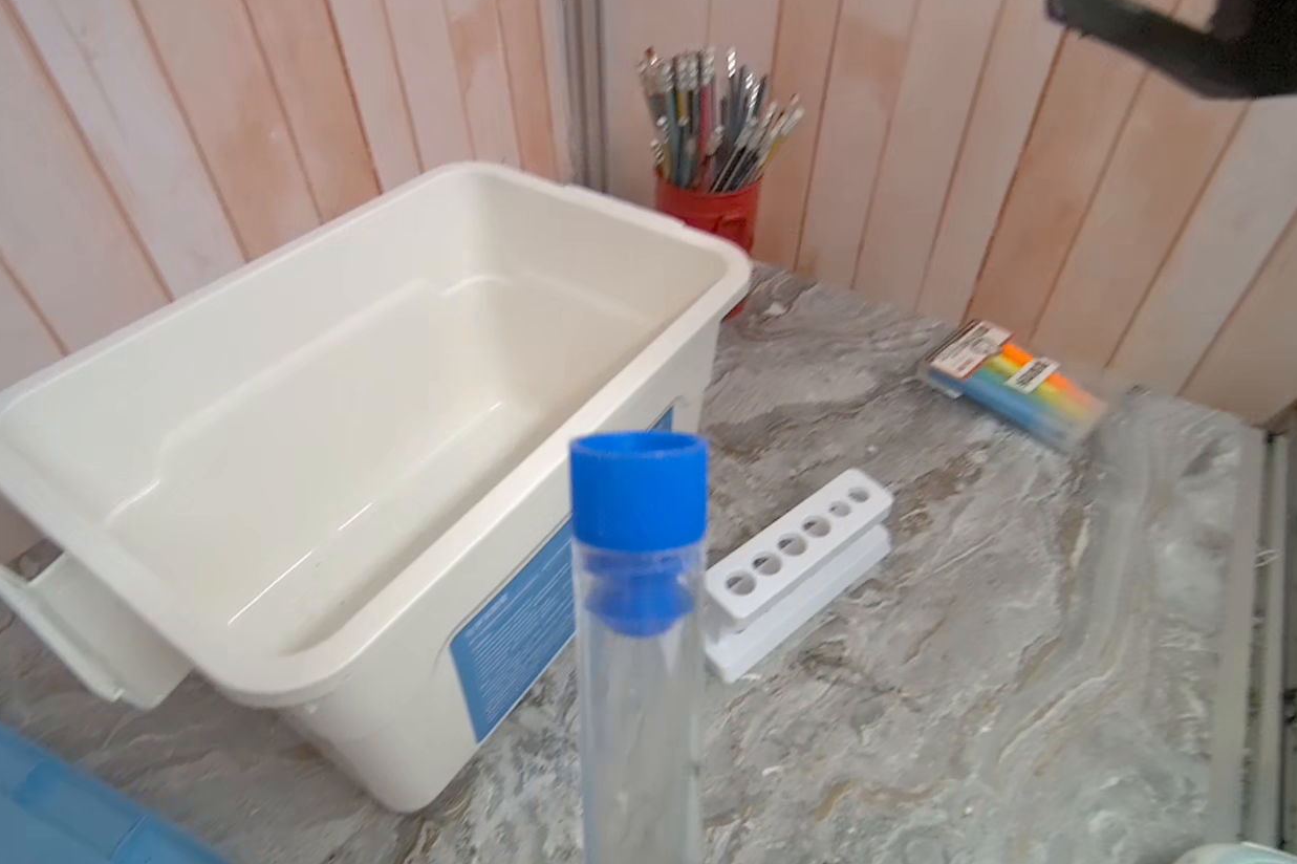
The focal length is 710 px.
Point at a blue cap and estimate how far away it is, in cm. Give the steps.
Position in the image: (639, 475)
Endpoints: (573, 495), (707, 489)
Apparent size = sqrt((707 - 573)^2 + (495 - 489)^2) = 134 px
True size: about 1.5 cm
Depth = focal length * true size / apparent size = 710 * 1.5 / 134 = 7.9 cm
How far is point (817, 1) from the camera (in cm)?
62.9
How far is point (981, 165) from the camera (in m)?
0.635
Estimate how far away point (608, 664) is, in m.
0.083
